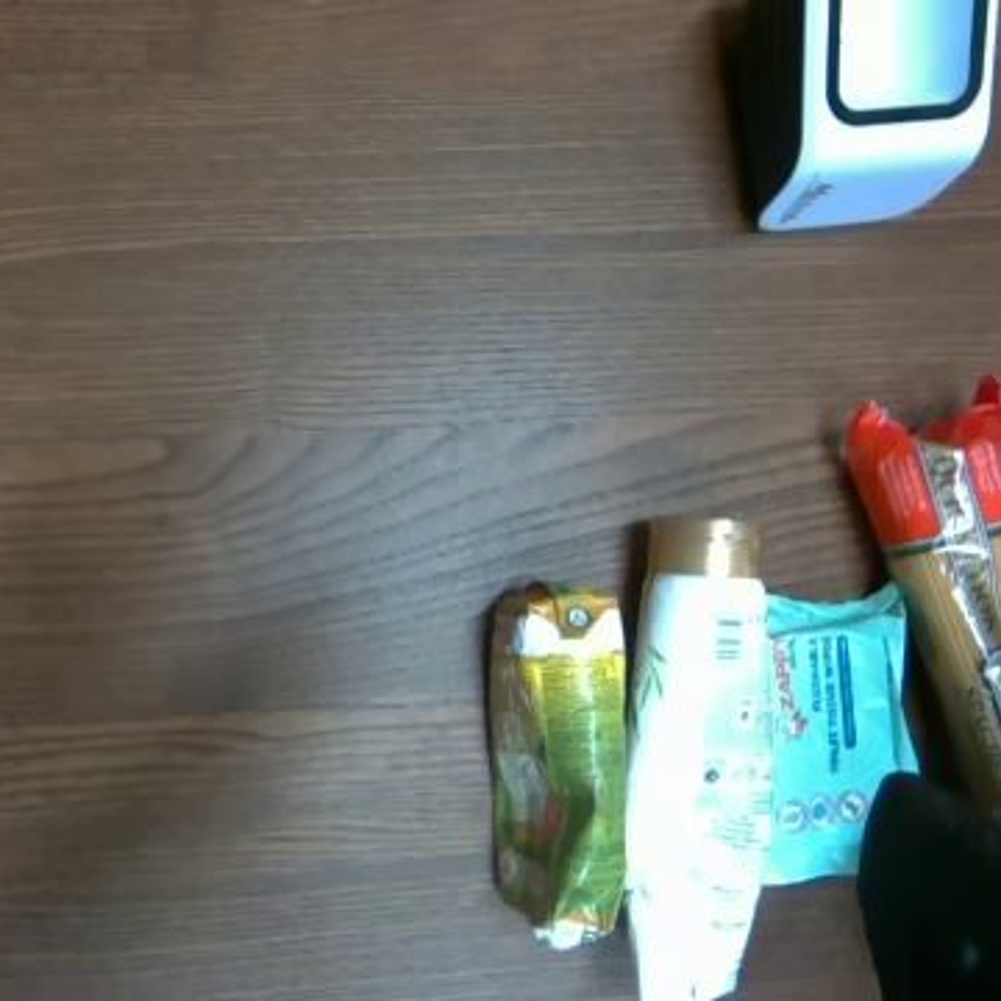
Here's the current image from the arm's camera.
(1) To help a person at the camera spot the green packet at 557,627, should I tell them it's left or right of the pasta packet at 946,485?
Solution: left
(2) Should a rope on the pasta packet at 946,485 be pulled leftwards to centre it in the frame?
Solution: yes
